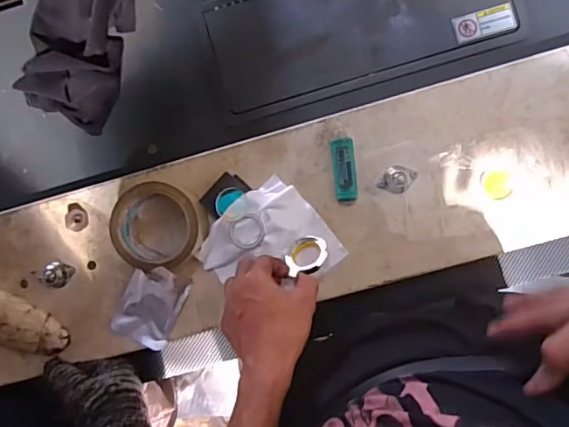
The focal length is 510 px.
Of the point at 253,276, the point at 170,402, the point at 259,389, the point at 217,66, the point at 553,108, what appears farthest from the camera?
the point at 170,402

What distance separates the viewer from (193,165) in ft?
2.011

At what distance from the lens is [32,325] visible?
2.005 feet

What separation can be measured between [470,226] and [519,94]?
161mm

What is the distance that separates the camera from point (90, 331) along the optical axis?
646mm

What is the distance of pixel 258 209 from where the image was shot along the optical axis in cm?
58.6

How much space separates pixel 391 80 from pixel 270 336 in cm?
34.4

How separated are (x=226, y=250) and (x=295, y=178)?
0.117 meters

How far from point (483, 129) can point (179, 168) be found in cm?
36.2

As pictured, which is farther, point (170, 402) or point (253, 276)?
point (170, 402)

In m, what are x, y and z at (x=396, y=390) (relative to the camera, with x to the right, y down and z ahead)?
(0.088, 0.138, 0.402)

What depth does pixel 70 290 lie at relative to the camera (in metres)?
0.631

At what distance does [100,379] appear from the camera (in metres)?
0.600

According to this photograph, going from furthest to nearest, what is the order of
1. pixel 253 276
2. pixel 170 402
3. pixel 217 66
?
pixel 170 402, pixel 217 66, pixel 253 276

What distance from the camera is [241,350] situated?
499 millimetres

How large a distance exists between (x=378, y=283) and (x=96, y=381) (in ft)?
1.140

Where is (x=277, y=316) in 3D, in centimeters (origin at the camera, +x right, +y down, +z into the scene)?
(-0.7, 9.7, 48.3)

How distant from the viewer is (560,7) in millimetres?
590

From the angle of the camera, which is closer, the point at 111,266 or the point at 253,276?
the point at 253,276

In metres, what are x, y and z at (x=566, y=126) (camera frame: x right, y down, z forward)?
(0.323, -0.100, 0.571)

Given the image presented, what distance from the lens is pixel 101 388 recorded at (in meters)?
0.597

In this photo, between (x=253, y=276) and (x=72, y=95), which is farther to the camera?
(x=72, y=95)

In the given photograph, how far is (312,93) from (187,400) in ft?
3.709
